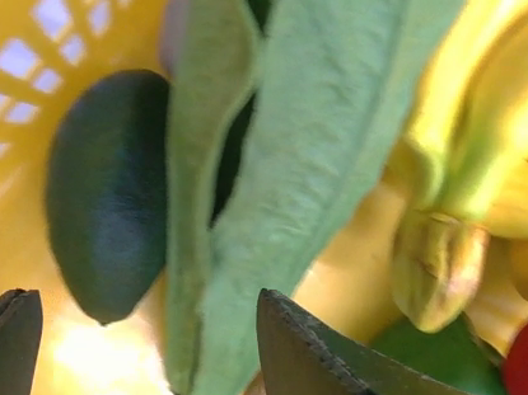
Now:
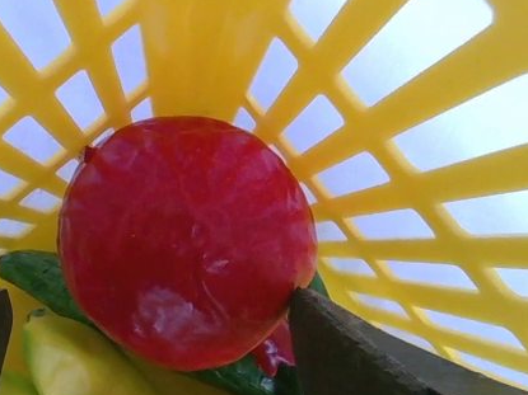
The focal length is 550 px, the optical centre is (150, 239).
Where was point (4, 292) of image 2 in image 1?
on the gripper
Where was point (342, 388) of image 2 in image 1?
on the gripper
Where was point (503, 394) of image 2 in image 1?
on the gripper
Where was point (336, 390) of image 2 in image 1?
on the gripper
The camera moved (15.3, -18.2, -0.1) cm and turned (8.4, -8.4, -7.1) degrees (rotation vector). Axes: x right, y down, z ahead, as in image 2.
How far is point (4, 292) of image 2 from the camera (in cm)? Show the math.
Match in image 1: it moves with the camera, so can't triangulate
Depth ≈ 14.5 cm
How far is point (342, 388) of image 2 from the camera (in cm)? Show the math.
Match in image 1: it moves with the camera, so can't triangulate
Depth ≈ 10.7 cm
